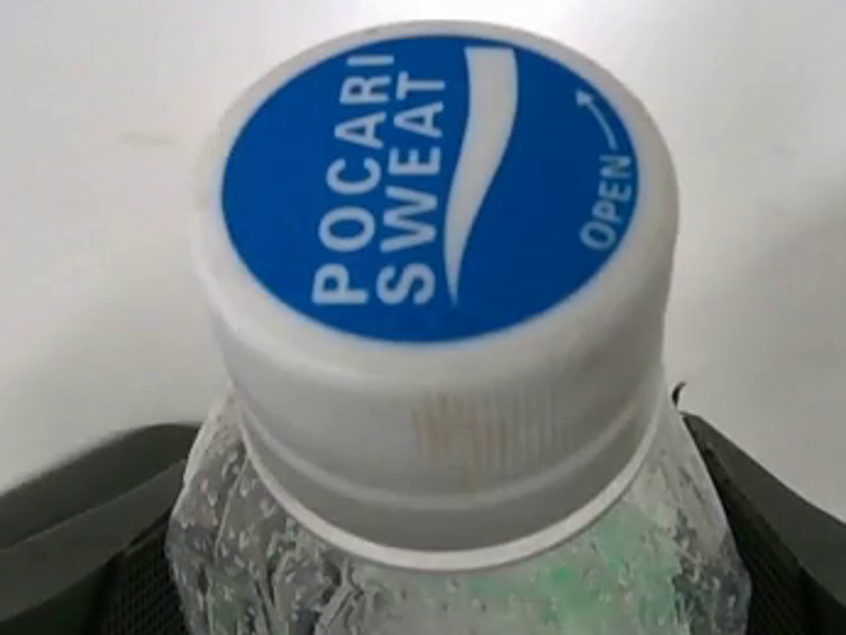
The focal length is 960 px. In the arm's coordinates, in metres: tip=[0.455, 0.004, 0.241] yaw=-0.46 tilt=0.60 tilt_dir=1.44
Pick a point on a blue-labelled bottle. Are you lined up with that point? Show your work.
Blue-labelled bottle: pixel (539, 599)
Going straight down, the gripper lands at: (480, 433)
Error right in the picture ≈ 0.018 m
Error up in the picture ≈ 0.006 m, ignoring height (the point only appears below the landing spot because of the viewpoint)
Picture right, in the arm's axes = (cos(yaw), sin(yaw)) = (cos(-0.46), sin(-0.46)) = (0.896, -0.444)
Picture up, in the arm's axes = (-sin(yaw), cos(yaw)) = (0.444, 0.896)
Move = error right * picture right + error up * picture up = 0.018 * (0.896, -0.444) + 0.006 * (0.444, 0.896) = (0.019, -0.003) m
Goal = tip + move = (0.455, 0.004) + (0.019, -0.003) = (0.474, 0.001) m
Length of the move = sqrt(0.019^2 + (-0.003)^2) = 0.019 m
Lined up (within 0.02 m)? 0.019 < 0.02, so yes
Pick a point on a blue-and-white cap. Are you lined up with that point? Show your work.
Blue-and-white cap: pixel (497, 335)
Going straight down, the gripper lands at: (480, 433)
Error right in the picture ≈ 0.017 m
Error up in the picture ≈ 0.038 m
Picture right, in the arm's axes = (cos(yaw), sin(yaw)) = (cos(-0.46), sin(-0.46)) = (0.896, -0.444)
Picture up, in the arm's axes = (-sin(yaw), cos(yaw)) = (0.444, 0.896)
Move = error right * picture right + error up * picture up = 0.017 * (0.896, -0.444) + 0.038 * (0.444, 0.896) = (0.032, 0.027) m
Goal = tip + move = (0.455, 0.004) + (0.032, 0.027) = (0.487, 0.031) m
Length of the move = sqrt(0.032^2 + 0.027^2) = 0.042 m
Lined up (within 0.02 m)? 0.042 >= 0.02, so no
